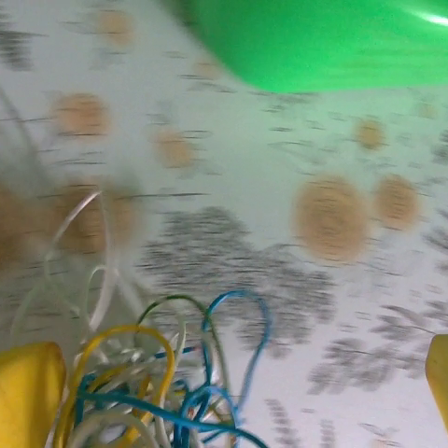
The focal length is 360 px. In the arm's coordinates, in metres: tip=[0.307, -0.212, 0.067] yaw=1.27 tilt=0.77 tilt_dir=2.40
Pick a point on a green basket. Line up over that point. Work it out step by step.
Green basket: at (356, 37)
Going straight down, the gripper lands at: (194, 342)
Offset right in the image ≈ 0.029 m
Offset up in the image ≈ 0.090 m
Image right, in the arm's axes = (cos(yaw), sin(yaw)) = (cos(1.27), sin(1.27)) = (0.296, 0.955)
Image up, in the arm's axes = (-sin(yaw), cos(yaw)) = (-0.955, 0.296)
Move = offset right × image right + offset up × image up = 0.029 × (0.296, 0.955) + 0.090 × (-0.955, 0.296) = (-0.077, 0.054) m
Target = tip + move = (0.307, -0.212) + (-0.077, 0.054) = (0.230, -0.158) m
Distance to move = √((-0.077)² + 0.054²) = 0.094 m
Lined up before moving (within 0.02 m)? 0.094 ≥ 0.02, so no
